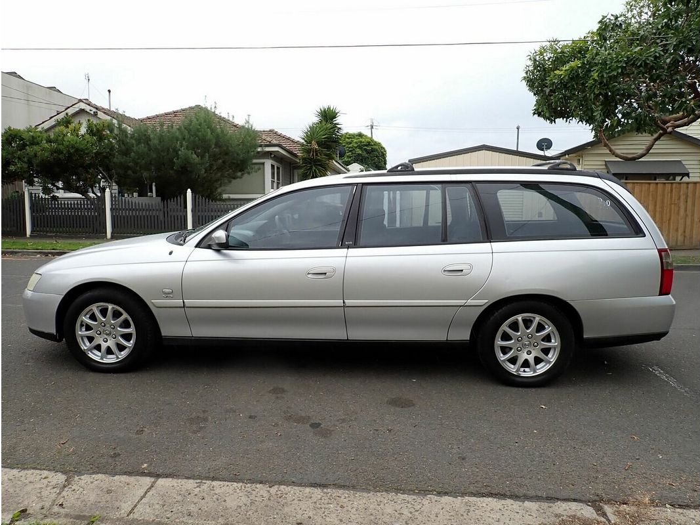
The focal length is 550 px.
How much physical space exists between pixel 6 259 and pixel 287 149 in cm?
1258

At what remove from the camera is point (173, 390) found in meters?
4.23

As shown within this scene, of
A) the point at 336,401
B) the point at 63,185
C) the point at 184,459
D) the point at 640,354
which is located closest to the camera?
the point at 184,459

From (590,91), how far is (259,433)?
11901 millimetres

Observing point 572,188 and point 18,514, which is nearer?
point 18,514

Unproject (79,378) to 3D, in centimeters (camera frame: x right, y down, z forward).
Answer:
(-221, 95, 447)

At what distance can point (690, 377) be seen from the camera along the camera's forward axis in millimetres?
4636

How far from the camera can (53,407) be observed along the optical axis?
391 centimetres

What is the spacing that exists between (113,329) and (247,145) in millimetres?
16212

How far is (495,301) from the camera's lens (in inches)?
164

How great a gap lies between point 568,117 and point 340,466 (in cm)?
1425

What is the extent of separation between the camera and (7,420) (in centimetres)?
369

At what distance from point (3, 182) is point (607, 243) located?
20.4 meters

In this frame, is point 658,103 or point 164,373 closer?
point 164,373

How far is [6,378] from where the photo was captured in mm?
4489

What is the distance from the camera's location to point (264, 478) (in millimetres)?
2947

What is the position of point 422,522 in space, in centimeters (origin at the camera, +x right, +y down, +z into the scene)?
(34, 122, 256)

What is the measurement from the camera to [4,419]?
3704mm

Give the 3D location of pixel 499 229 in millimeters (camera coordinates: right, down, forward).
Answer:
(1173, -260, 4286)

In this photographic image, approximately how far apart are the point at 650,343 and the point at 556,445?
9.76ft

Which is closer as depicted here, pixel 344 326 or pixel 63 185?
pixel 344 326

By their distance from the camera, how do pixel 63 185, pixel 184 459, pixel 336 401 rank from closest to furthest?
pixel 184 459 < pixel 336 401 < pixel 63 185

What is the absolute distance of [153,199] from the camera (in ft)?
63.4
